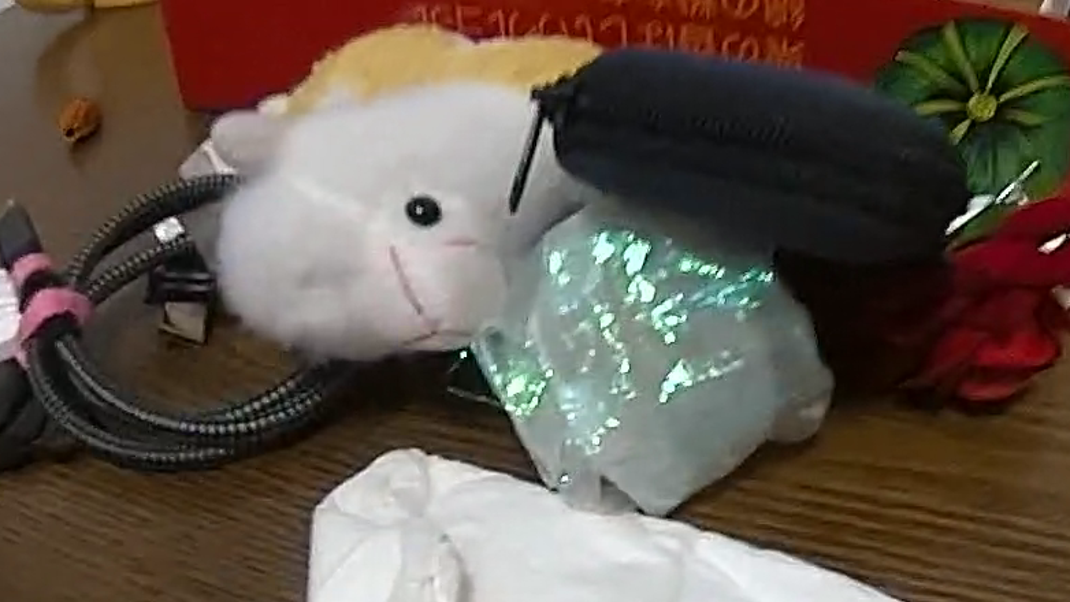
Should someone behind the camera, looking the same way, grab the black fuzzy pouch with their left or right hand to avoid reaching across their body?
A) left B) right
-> B
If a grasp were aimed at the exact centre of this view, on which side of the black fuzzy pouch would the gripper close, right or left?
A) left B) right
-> A
